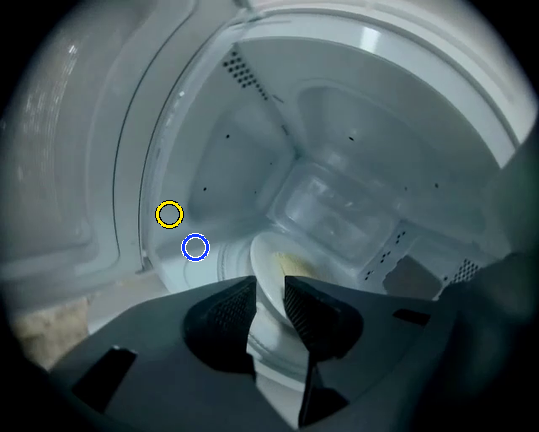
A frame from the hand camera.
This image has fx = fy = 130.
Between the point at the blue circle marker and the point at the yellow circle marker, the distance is 50 millimeters.
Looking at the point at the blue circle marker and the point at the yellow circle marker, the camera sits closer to the point at the yellow circle marker.
